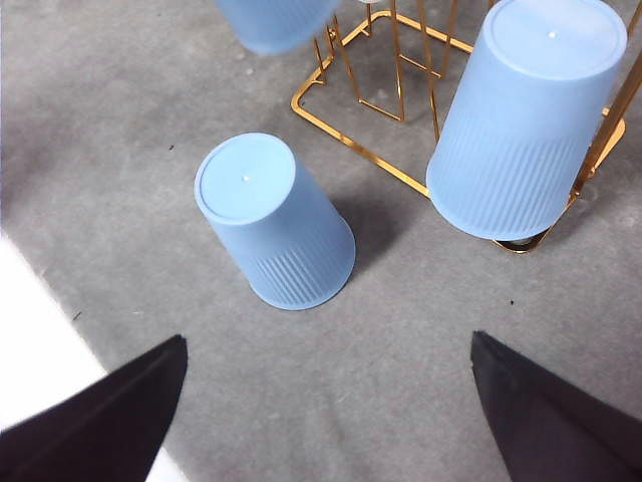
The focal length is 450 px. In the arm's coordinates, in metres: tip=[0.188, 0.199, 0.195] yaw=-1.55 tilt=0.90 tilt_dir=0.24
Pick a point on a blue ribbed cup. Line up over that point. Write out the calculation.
Blue ribbed cup: at (525, 115)
Going straight down, the gripper lands at: (402, 425)
Gap right in the image: about 0.072 m
Gap up in the image: about 0.104 m
Image right, in the arm's axes = (cos(yaw), sin(yaw)) = (cos(-1.55), sin(-1.55)) = (0.021, -1.000)
Image up, in the arm's axes = (-sin(yaw), cos(yaw)) = (1.000, 0.021)
Move = gap right * image right + gap up * image up = 0.072 * (0.021, -1.000) + 0.104 * (1.000, 0.021) = (0.106, -0.070) m
Target = tip + move = (0.188, 0.199) + (0.106, -0.070) = (0.294, 0.129) m
Distance to move = sqrt(0.106^2 + (-0.070)^2) = 0.127 m
Lined up already (within 0.02 m)? 0.127 >= 0.02, so no
